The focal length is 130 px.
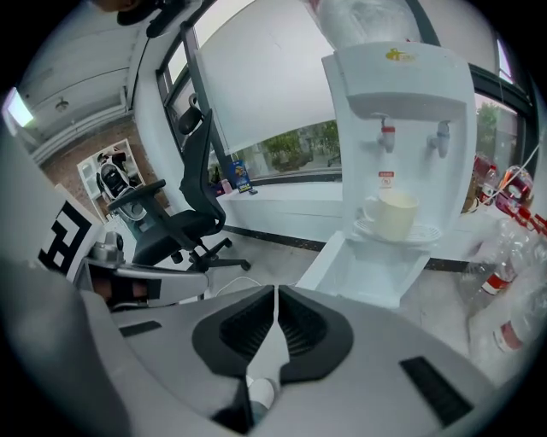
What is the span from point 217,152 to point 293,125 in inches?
31.73

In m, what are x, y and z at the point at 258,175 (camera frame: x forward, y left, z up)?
(1.285, 0.178, 0.478)

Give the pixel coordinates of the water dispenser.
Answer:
(402, 93)

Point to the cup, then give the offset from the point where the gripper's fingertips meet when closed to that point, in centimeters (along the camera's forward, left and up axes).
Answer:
[395, 214], offset (8.1, -22.7, 6.6)

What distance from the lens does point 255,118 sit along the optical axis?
86.9cm

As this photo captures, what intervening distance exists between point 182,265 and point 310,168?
1530 millimetres

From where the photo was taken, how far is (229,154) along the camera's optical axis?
3.947 ft

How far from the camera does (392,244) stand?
25.9 centimetres

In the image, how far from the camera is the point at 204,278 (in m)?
0.141

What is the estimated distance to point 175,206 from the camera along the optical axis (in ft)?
7.328

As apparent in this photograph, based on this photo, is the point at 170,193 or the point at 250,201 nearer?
the point at 250,201

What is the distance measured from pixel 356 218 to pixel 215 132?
1.414 m

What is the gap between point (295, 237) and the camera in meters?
0.879

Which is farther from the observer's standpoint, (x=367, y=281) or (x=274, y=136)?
(x=274, y=136)

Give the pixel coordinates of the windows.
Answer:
(300, 148)

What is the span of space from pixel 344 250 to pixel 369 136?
31.1 cm

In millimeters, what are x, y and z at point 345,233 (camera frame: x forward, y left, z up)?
(336, -196, -34)

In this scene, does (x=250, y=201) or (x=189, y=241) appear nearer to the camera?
(x=189, y=241)

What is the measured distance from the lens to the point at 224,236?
1.344 m

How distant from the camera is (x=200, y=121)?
0.576 meters
